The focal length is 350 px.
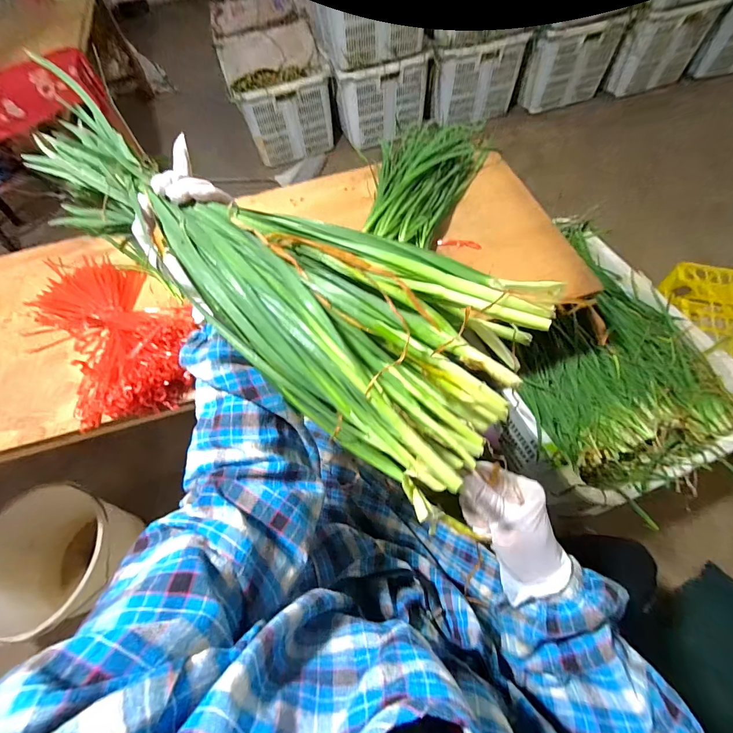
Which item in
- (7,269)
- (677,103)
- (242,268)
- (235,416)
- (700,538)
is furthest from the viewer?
(677,103)

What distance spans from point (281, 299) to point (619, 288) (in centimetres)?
90.4

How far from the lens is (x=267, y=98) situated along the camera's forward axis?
60.94 inches

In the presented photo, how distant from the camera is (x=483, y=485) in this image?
276 millimetres

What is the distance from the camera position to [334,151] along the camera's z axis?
178.4cm

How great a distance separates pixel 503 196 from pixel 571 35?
1.527m

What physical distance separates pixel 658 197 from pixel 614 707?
1607mm

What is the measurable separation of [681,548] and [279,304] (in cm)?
109.7

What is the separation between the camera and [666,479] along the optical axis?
0.634 metres

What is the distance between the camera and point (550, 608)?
0.273 m

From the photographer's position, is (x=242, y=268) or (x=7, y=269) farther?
(x=7, y=269)

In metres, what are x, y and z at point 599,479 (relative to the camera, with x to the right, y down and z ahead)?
(0.482, 0.234, 0.729)

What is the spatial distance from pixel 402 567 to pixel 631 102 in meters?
2.325

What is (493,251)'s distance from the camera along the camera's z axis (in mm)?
604

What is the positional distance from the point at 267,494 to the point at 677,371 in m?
0.851

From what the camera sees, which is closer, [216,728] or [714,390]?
[216,728]

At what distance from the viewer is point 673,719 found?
10.08 inches

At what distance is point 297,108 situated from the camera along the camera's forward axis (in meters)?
1.597

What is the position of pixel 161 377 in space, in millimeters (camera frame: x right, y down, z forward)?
(-289, 16, 497)

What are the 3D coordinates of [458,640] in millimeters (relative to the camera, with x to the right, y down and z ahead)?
(101, 301, 387)

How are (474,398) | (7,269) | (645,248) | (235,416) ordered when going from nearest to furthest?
(474,398), (235,416), (7,269), (645,248)

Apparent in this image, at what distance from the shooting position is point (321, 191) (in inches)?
28.71
